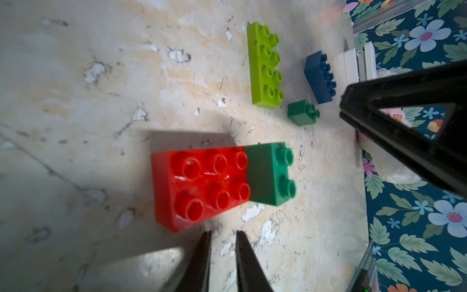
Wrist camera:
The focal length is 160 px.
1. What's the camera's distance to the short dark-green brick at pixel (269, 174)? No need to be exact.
Roughly 9 cm from the viewpoint.
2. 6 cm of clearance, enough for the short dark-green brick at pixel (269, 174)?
Yes
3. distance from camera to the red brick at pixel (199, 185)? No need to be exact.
I'd estimate 7 cm.
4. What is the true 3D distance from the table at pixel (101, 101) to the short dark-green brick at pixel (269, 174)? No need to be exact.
The distance is about 9 cm.
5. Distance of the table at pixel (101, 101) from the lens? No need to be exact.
Somewhere near 7 cm.
